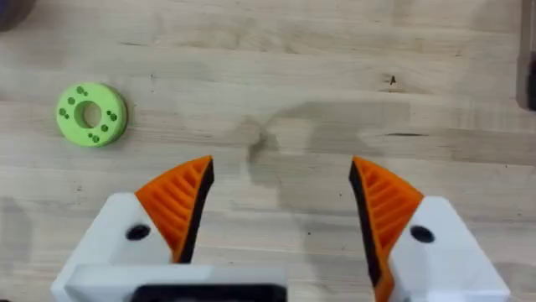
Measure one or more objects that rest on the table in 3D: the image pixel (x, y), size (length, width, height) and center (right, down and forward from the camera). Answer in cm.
1. green ring: [70, 121]; [9.4, 8.6, 1.8]; [-24.2, -5.0, 42.8] cm

